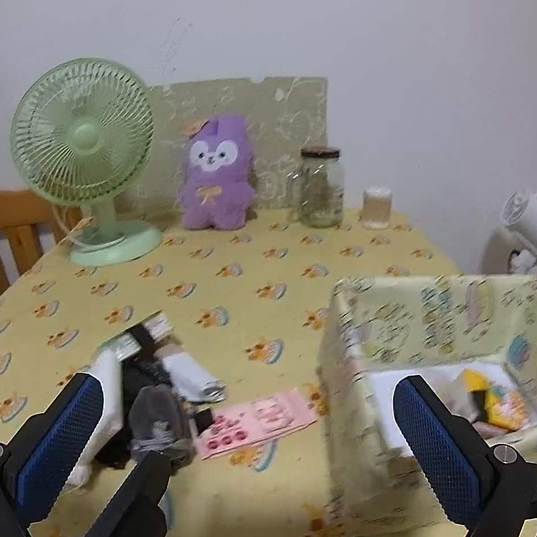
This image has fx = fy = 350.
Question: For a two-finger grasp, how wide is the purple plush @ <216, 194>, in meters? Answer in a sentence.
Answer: The width of the purple plush @ <216, 194> is 0.122 meters.

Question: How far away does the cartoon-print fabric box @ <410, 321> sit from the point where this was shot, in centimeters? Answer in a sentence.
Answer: The camera is separated from the cartoon-print fabric box @ <410, 321> by 25.9 centimeters.

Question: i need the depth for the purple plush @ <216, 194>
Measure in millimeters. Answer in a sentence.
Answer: The estimated depth of the purple plush @ <216, 194> from the camera is 623 millimeters.

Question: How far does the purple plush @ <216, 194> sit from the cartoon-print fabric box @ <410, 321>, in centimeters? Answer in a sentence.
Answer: The purple plush @ <216, 194> lies at a distance from the cartoon-print fabric box @ <410, 321> of about 44.8 centimeters.

